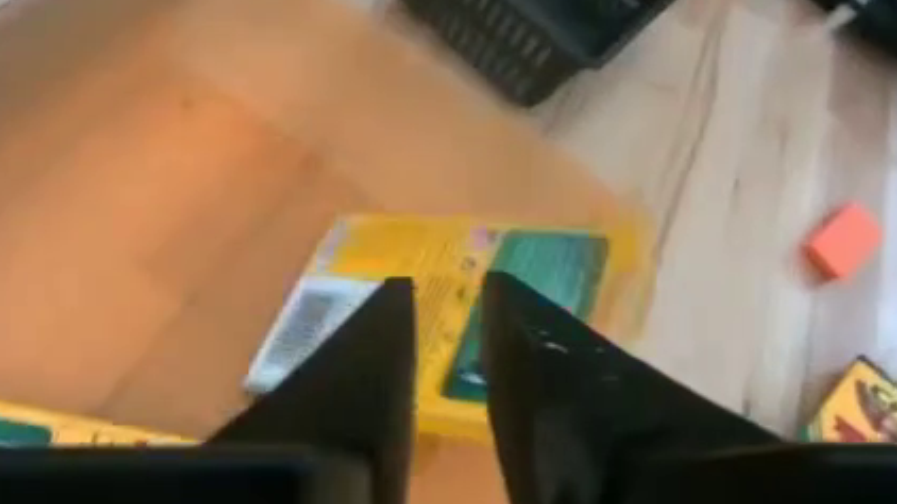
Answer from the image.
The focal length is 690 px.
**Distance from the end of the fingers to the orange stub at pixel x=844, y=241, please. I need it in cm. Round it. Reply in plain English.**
The straight-line distance between the gripper tips and the orange stub at pixel x=844, y=241 is 31 centimeters.

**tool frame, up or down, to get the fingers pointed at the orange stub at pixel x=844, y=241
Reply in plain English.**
In the tool frame, pointing straight at the orange stub at pixel x=844, y=241 requires the gripper to move down.

